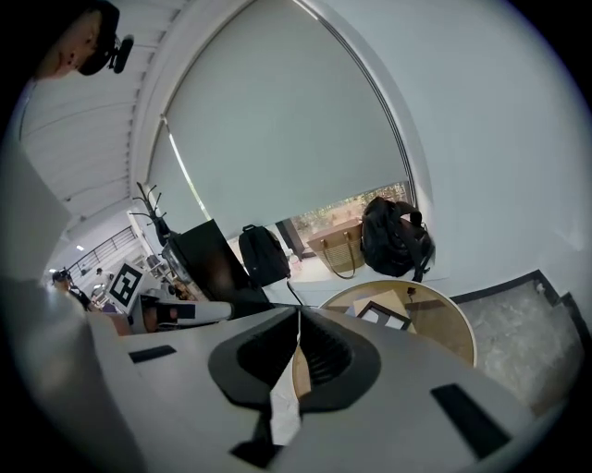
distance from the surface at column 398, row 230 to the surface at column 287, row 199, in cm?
73.3 centimeters
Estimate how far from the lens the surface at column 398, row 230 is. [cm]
49.9 centimeters
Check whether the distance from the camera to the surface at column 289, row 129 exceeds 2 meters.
no
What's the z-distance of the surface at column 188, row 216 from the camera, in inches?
65.6 inches
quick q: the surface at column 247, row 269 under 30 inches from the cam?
no
